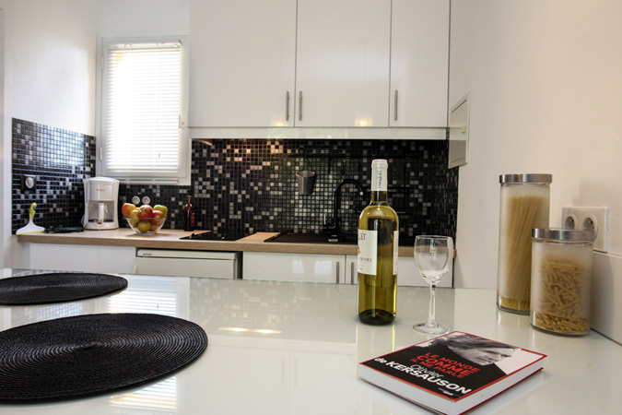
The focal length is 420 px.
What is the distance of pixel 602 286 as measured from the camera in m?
0.89

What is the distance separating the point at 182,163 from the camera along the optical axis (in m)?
3.18

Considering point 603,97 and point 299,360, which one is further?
point 603,97

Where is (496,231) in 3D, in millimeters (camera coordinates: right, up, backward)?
(753, -99, -1716)

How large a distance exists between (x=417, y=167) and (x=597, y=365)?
2.38 meters

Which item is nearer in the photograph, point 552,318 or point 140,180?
point 552,318

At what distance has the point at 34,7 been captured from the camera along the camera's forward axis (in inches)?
104

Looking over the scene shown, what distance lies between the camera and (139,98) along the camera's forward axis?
10.5 ft

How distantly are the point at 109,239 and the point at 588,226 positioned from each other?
2434 millimetres

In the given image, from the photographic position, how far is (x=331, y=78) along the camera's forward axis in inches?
105

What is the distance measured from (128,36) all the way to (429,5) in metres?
2.20

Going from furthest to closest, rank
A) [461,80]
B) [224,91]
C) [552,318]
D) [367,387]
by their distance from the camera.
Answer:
1. [224,91]
2. [461,80]
3. [552,318]
4. [367,387]

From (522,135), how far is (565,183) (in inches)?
15.4

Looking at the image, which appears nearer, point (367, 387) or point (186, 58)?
point (367, 387)

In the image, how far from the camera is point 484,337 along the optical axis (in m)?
0.81

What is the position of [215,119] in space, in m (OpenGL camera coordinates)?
(-0.63, 0.58, -2.78)

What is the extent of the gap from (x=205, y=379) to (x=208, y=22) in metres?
2.66

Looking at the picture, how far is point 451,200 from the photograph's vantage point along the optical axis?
8.11ft

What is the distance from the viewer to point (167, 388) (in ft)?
1.84

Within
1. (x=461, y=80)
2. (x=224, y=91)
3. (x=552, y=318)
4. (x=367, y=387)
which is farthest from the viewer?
(x=224, y=91)

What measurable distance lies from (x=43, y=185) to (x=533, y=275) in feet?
9.59

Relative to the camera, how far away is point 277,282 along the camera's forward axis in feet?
4.02

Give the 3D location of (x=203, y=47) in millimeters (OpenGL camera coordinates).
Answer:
(-708, 1050, -2770)
